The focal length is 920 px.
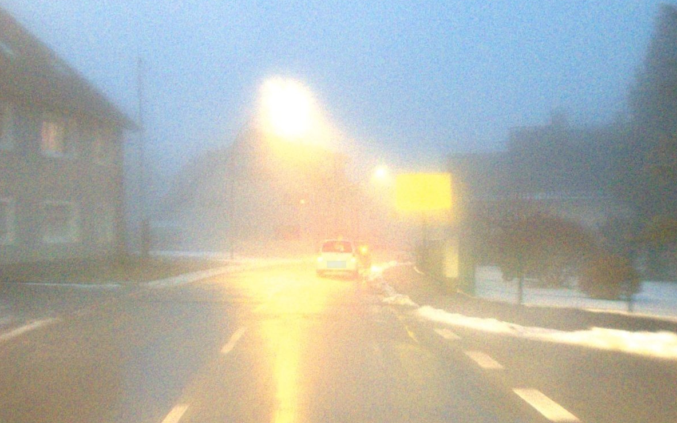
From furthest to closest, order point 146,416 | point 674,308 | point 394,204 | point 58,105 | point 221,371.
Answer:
point 394,204, point 58,105, point 674,308, point 221,371, point 146,416

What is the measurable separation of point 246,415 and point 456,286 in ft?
55.3

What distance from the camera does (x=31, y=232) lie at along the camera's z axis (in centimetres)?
2918

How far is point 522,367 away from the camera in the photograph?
410 inches

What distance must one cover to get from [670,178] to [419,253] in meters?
28.9

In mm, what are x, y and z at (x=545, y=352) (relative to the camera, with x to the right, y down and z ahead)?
(2571, 1677, 11496)

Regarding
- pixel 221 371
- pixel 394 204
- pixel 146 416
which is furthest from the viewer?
pixel 394 204

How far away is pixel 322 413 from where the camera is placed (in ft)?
25.3

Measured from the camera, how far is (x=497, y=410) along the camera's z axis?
7884 mm

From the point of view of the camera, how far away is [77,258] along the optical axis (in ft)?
108

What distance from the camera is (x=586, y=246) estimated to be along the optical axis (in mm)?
23849

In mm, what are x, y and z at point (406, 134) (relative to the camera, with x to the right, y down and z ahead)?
(3429, -3718, 46894)

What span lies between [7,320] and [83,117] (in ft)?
65.0

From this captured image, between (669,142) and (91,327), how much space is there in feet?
39.3

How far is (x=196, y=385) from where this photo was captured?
8.72m

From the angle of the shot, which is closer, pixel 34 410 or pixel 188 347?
pixel 34 410

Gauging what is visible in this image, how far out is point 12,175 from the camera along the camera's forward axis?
28.1 metres

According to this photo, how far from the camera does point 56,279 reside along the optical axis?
25.3 m

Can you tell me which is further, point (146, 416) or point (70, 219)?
point (70, 219)

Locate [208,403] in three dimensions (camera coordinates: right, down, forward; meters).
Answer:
(-1.15, 1.62, 8.11)

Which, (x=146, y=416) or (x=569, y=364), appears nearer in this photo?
(x=146, y=416)

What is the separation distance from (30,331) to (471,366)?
6985 millimetres

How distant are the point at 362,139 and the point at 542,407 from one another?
129ft
